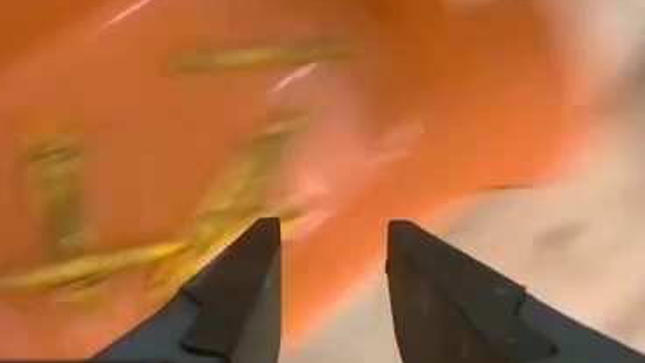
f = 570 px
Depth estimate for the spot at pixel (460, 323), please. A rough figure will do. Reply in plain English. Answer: Depth: 3 inches.
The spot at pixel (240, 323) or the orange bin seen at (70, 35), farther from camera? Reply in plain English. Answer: The orange bin seen at (70, 35).
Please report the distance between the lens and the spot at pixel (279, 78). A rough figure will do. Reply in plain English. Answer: I'd estimate 11 inches.
